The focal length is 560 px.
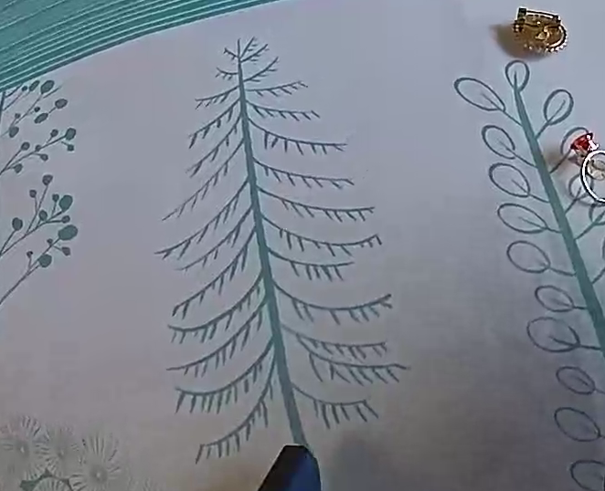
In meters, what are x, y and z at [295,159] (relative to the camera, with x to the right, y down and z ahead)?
(-0.003, -0.026, 0.169)

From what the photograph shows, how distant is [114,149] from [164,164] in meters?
0.02

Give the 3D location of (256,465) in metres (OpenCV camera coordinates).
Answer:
(-0.014, 0.055, 0.136)

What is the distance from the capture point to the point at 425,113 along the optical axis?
0.551ft

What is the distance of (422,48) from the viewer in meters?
0.18

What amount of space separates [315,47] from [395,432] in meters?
0.13

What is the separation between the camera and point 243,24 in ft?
0.65

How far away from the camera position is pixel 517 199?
152 millimetres

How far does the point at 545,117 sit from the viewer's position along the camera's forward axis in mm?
161

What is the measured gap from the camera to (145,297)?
16.0 centimetres

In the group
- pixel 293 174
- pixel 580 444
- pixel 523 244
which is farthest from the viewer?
pixel 293 174

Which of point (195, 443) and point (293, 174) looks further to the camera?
point (293, 174)

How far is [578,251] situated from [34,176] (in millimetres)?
181

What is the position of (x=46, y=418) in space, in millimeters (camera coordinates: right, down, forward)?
(-80, 47, 152)

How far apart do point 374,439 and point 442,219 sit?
0.06 metres

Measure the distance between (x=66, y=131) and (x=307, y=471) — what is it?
149mm

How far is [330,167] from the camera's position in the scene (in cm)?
16.6

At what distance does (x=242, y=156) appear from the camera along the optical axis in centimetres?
17.3

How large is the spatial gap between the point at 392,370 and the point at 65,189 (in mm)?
125

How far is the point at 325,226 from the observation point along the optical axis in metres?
0.16

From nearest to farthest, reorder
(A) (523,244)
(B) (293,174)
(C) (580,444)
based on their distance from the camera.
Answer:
(C) (580,444) → (A) (523,244) → (B) (293,174)

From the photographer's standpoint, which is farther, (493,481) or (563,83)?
(563,83)

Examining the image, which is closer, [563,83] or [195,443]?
[195,443]
